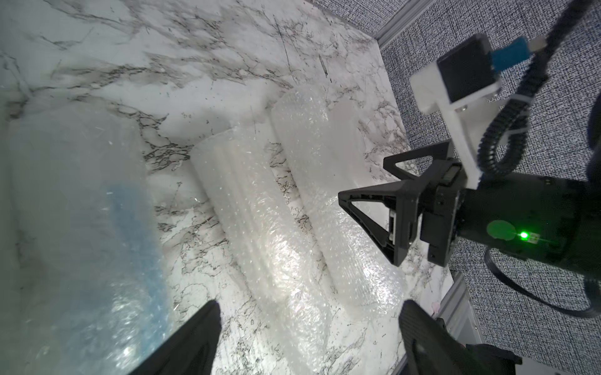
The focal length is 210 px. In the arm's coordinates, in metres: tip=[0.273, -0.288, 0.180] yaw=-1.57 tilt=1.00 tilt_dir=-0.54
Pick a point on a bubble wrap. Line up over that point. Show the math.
Bubble wrap: at (268, 240)
Where the gripper would land: (207, 287)
Gap right in the image ≈ 0.034 m
Gap up in the image ≈ 0.041 m
Image right, in the arm's axes = (cos(yaw), sin(yaw)) = (cos(-1.57), sin(-1.57)) = (0.001, -1.000)
Image up, in the arm's axes = (-sin(yaw), cos(yaw)) = (1.000, 0.001)
Move = gap right × image right + gap up × image up = 0.034 × (0.001, -1.000) + 0.041 × (1.000, 0.001) = (0.041, -0.034) m
Target = tip + move = (0.273, -0.288) + (0.041, -0.034) = (0.314, -0.322) m
Distance to move = √(0.041² + (-0.034)²) = 0.053 m
Lined up before the move (within 0.02 m)? 0.053 ≥ 0.02, so no
